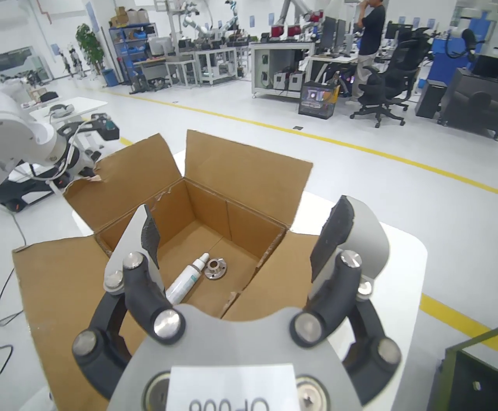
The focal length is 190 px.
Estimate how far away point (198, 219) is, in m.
0.571
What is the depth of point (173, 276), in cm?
45.0
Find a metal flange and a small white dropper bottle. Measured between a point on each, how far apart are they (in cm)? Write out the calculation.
Metal flange: at (214, 268), depth ~ 43.3 cm
Small white dropper bottle: at (183, 280), depth ~ 40.4 cm
Difference across the image ~ 6.6 cm
Depth difference = 43.3 - 40.4 = 2.9 cm
Distance = sqrt(difference across the image**2 + depth difference**2) = sqrt(6.6**2 + 2.9**2) = 7.2 cm
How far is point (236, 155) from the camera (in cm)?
37.1
